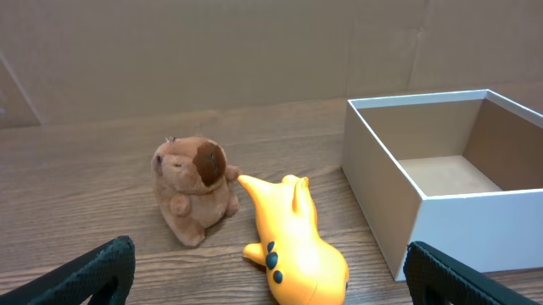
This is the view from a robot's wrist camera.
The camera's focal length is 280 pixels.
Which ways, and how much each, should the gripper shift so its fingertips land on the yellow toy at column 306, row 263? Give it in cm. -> 2.6 right / 8.8 down / 7.4 forward
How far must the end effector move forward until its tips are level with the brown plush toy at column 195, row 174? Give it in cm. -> 15.2
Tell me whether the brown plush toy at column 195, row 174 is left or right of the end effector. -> left
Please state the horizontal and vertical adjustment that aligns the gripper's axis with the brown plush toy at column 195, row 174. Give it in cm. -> 7.2 left / 5.9 down
